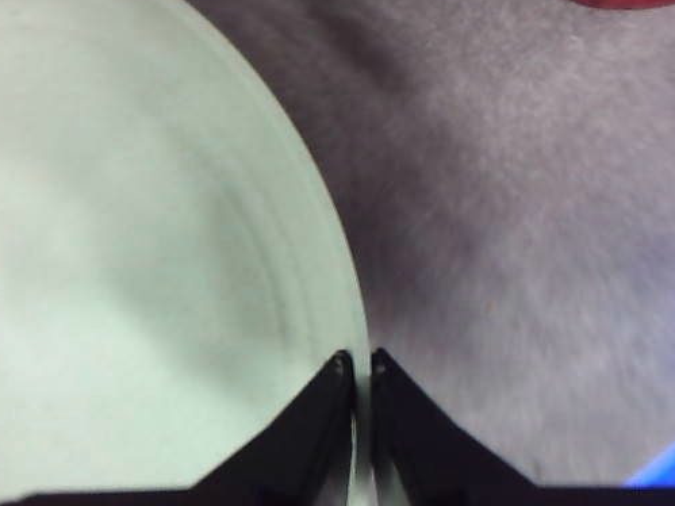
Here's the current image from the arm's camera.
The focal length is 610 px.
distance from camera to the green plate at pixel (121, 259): 0.165 meters
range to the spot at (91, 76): 0.150 meters
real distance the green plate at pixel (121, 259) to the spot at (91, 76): 0.047 meters
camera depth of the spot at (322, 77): 0.163 meters
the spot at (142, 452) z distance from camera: 0.171 meters
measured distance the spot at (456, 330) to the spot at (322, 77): 0.077 meters
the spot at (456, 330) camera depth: 0.164 meters
